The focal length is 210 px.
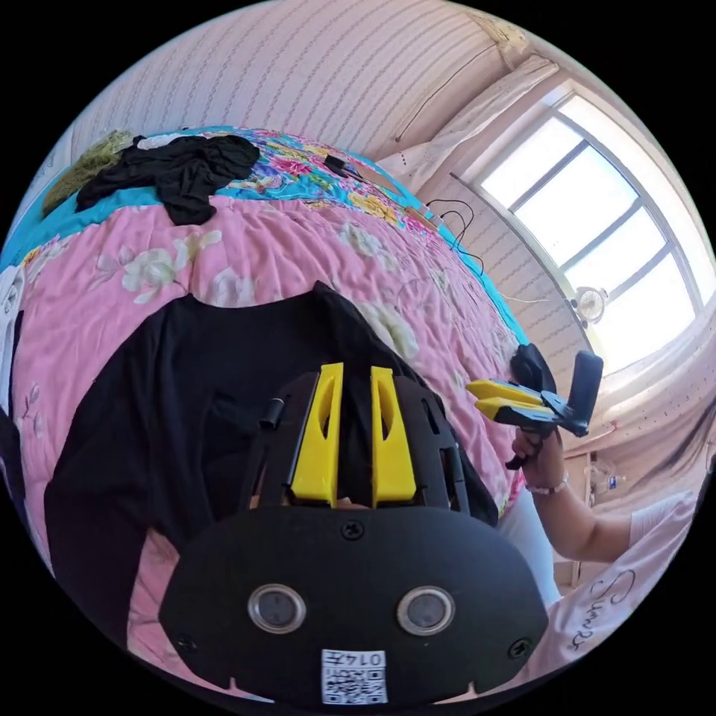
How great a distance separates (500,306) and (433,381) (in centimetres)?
78.0

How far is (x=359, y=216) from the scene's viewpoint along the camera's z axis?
0.508 metres

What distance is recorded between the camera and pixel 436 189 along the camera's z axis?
1344 millimetres

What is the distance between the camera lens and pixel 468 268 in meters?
0.827

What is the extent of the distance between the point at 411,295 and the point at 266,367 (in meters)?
0.339

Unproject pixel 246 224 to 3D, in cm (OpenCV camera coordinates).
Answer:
(-19.6, -24.5, 28.4)

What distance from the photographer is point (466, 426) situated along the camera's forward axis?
0.336 metres

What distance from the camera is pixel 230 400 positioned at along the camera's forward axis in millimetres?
186

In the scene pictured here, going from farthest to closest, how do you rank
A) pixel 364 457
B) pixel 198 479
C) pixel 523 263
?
1. pixel 523 263
2. pixel 364 457
3. pixel 198 479

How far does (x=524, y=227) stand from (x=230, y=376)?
78.42 inches

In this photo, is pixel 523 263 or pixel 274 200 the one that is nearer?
pixel 274 200

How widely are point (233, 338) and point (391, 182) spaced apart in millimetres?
1417

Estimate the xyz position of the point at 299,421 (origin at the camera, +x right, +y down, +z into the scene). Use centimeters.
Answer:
(-2.5, 2.3, 8.3)

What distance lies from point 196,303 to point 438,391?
0.382 m

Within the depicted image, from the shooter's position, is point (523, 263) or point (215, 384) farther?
point (523, 263)

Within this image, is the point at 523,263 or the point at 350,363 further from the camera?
the point at 523,263

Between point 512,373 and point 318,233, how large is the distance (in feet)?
2.186

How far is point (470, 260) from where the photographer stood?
2.938ft

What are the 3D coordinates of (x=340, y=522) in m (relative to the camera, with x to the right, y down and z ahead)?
(-0.005, 0.042, 0.047)

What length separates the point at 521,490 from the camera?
39.6 centimetres

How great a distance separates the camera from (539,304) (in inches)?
44.37

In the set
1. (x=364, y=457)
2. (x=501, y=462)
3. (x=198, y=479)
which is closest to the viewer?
(x=198, y=479)

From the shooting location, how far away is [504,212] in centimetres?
112.9
